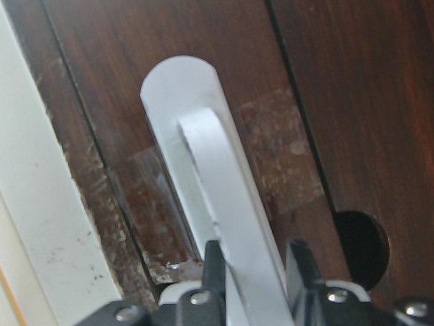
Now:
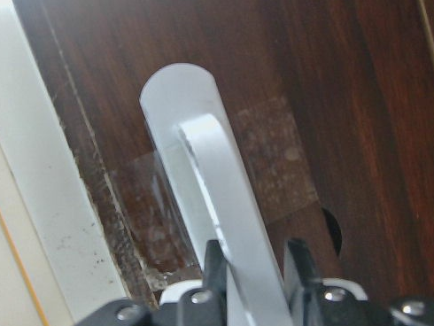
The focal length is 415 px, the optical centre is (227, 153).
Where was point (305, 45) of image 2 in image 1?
[346, 14]
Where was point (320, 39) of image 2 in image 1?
[365, 6]
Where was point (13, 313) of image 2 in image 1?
out of view
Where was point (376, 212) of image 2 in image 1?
[432, 218]
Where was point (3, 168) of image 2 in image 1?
out of view
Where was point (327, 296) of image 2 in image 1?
on the gripper
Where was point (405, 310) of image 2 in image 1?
on the gripper
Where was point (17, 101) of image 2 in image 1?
out of view
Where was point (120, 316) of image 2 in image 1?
on the gripper
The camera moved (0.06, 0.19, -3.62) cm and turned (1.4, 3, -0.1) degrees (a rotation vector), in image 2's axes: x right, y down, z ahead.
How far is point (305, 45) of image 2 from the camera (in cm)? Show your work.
Match in image 1: (346, 14)
Lens distortion: small
Without the rotation = (346, 14) rotated by (-1.4, -3, 0.1) degrees = (322, 27)
Disparity in y = 27 - 45 = -18 px
Pixels from centre = 27 - 153 = -126 px
Depth = (focal length × move down - pixels from centre × move ahead) / disparity = (415 × 0.19 - (-126) × (-3.62)) / (-18) = (78.85 - 456.12) / (-18) = -377.27 / (-18) = 21.0 cm
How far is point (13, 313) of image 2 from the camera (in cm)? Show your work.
Match in image 1: out of view, so can't triangulate
Estimated depth ≈ 19.1 cm
